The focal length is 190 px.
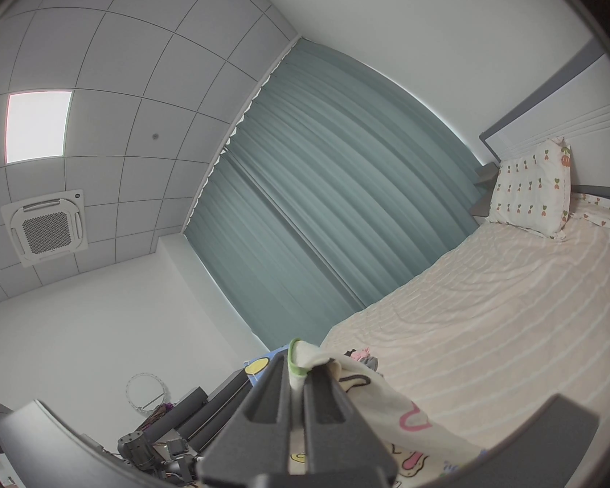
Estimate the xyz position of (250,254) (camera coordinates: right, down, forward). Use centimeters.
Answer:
(-69.6, 13.6, 233.6)

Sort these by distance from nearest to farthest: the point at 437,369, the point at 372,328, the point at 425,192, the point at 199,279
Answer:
the point at 437,369 → the point at 372,328 → the point at 425,192 → the point at 199,279

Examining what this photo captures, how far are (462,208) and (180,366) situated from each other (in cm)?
359.0

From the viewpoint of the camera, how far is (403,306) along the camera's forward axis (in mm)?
1085

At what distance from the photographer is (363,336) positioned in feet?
3.74

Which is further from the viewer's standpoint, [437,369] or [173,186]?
[173,186]

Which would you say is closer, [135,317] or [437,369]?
[437,369]

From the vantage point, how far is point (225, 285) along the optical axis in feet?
8.71

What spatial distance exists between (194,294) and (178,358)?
0.93 m

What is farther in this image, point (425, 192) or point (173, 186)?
point (173, 186)

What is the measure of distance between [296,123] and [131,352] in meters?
3.32

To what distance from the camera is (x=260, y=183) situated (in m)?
2.06

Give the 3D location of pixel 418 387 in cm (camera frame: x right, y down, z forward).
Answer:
(39.5, 47.6, 47.7)

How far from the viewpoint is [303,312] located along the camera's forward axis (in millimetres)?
2180

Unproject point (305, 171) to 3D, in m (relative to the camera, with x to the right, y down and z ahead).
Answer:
(0.006, -0.732, 1.831)

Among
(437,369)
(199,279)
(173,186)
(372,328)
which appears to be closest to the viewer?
(437,369)

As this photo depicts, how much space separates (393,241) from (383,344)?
1006 mm

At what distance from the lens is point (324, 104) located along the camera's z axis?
1.59 m

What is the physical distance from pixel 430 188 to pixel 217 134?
236.3 cm

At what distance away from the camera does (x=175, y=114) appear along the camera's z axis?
4.484 feet

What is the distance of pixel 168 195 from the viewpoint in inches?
82.32

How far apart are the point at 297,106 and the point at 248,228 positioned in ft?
4.91

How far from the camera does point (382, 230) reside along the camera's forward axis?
1652mm
